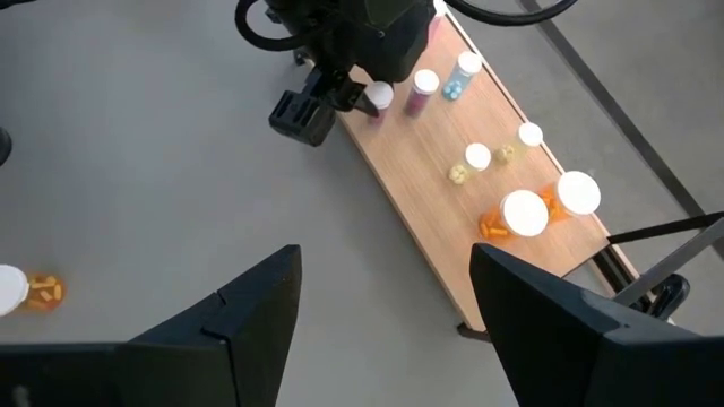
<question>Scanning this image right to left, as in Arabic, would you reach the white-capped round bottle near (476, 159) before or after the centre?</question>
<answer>Before</answer>
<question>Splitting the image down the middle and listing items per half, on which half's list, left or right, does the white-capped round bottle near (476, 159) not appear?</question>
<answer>Left</answer>
